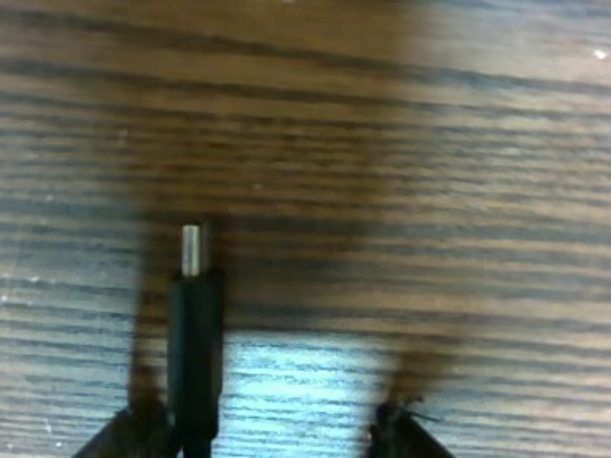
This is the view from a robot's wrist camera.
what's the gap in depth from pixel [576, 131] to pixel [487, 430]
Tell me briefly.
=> 2.3 centimetres, approximately.
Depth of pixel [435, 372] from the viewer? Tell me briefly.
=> 9.1 centimetres, roughly.
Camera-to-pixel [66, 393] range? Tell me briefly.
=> Pixel [66, 393] sits about 9.2 centimetres away.
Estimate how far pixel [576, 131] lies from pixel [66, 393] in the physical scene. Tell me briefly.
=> Around 9.4 centimetres.
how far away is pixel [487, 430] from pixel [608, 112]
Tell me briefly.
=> Just about 6.0 centimetres.
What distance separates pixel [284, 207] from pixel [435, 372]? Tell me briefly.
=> Just about 4.1 centimetres.
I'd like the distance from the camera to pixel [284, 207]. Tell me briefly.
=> I'd estimate 7.8 centimetres.
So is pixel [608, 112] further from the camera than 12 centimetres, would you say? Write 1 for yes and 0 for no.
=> 0
